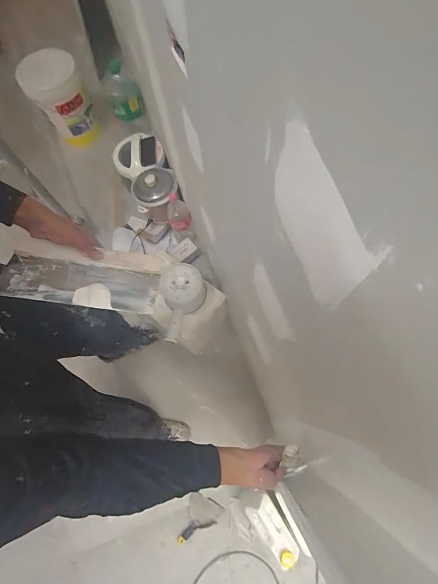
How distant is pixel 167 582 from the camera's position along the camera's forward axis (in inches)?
44.15

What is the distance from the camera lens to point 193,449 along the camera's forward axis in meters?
0.548

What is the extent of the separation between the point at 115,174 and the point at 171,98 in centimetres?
105.9

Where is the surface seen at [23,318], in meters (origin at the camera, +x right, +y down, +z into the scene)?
(-0.419, 0.057, 0.654)

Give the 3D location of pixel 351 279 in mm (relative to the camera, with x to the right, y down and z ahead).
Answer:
(103, -9, 237)

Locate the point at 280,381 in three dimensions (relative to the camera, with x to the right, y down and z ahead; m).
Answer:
(0.170, 0.245, 0.839)

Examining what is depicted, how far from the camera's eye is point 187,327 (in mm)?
1122

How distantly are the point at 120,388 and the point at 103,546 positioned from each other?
0.576m

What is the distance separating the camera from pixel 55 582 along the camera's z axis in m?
1.127

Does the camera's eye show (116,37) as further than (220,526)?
Yes

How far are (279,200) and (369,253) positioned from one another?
0.132 metres

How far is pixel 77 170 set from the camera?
1764mm

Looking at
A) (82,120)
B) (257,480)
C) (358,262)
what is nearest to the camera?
(358,262)

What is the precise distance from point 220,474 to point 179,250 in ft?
3.658

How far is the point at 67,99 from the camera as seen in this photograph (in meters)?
1.604

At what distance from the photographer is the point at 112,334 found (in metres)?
1.066

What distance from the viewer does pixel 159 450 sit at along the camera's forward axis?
505 mm

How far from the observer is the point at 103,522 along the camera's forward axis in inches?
46.72

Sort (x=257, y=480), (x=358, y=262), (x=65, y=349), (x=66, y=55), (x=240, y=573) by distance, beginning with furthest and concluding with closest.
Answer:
(x=66, y=55)
(x=240, y=573)
(x=65, y=349)
(x=257, y=480)
(x=358, y=262)

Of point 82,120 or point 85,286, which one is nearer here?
point 85,286

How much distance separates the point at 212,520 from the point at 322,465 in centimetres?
70.5

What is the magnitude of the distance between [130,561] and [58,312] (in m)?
1.043

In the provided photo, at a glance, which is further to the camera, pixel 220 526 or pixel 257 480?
pixel 220 526
